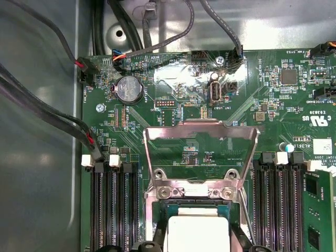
I want to know how far pixel <304, 147> is from the green motherboard at <273, 100>.
(a) 41 mm
(b) 78 mm
a

closer one? pixel <89, 29> / the green motherboard at <273, 100>
(a) the green motherboard at <273, 100>
(b) pixel <89, 29>
a

How much distance lies between pixel <72, 26> and pixel <315, 29>, point to point?
(a) 92 mm
(b) 288 mm
(c) 197 mm
(d) 134 mm
c

Is the camera more than 200 mm away from pixel <314, 175>?
(a) No
(b) Yes
a

is the camera less than 280 mm away from pixel <315, 29>
(a) Yes
(b) No
a

Answer this for the image: pixel <159, 38> closer to the camera than pixel <304, 147>?
(a) No
(b) Yes
a

